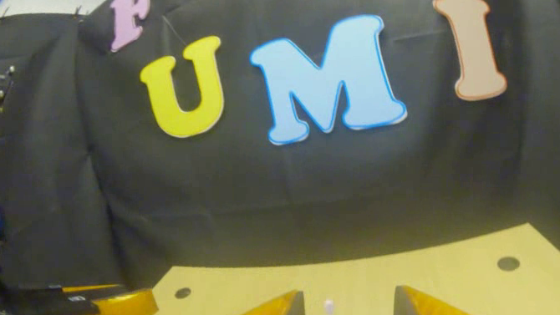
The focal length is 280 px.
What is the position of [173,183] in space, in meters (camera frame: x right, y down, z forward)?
(-0.362, 0.091, 0.853)

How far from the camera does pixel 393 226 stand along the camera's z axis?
0.660 meters

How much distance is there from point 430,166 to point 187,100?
730 mm

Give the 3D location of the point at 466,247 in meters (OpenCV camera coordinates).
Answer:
(0.457, 0.257, 0.517)

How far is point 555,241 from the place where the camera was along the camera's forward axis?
1.549 feet

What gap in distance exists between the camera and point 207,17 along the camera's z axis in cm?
72.8

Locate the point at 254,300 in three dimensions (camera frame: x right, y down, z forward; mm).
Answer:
(-83, 397, 585)

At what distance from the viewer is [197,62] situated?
2.487 ft

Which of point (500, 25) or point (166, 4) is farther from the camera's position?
point (166, 4)

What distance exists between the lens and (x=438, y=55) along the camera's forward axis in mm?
540

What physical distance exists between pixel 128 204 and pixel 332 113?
2.806 feet

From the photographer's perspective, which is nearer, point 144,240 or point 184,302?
point 184,302

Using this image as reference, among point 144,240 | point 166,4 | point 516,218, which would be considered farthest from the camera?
point 144,240

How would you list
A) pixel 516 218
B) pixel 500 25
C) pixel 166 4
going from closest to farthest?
1. pixel 500 25
2. pixel 516 218
3. pixel 166 4

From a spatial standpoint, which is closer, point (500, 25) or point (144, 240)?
point (500, 25)

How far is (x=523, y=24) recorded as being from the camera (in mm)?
419

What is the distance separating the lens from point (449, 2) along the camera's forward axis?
19.49 inches

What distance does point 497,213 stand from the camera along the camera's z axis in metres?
0.561

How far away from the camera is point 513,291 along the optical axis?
0.308m

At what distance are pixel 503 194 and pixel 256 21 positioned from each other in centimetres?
89.6

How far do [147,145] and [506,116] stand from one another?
1102 mm

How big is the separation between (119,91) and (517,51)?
51.35 inches

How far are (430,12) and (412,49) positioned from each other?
0.143 metres
